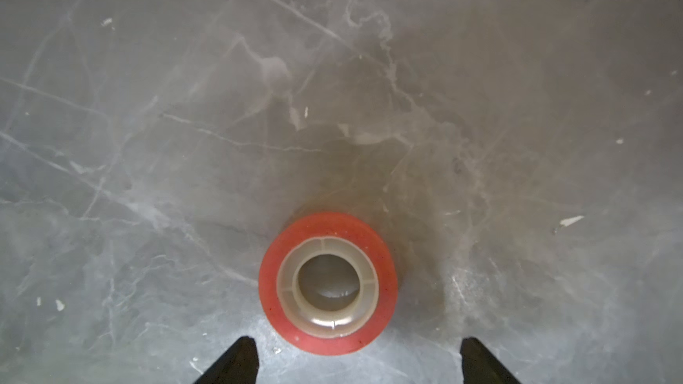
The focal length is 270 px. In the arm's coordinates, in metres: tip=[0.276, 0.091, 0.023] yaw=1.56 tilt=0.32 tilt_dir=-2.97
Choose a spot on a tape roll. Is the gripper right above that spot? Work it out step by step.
Tape roll: pixel (325, 332)
Going straight down, the gripper lands at: (356, 326)
Offset right in the image: about -0.013 m
Offset up in the image: about -0.003 m
Image right, in the arm's axes = (cos(yaw), sin(yaw)) = (cos(1.56), sin(1.56)) = (0.011, 1.000)
Image up, in the arm's axes = (-sin(yaw), cos(yaw)) = (-1.000, 0.011)
Move = offset right * image right + offset up * image up = -0.013 * (0.011, 1.000) + (-0.003) * (-1.000, 0.011) = (0.003, -0.013) m
Goal = tip + move = (0.276, 0.091) + (0.003, -0.013) = (0.279, 0.078) m
Distance to move = sqrt(0.003^2 + (-0.013)^2) = 0.013 m
Lined up (within 0.02 m)? 0.013 < 0.02, so yes
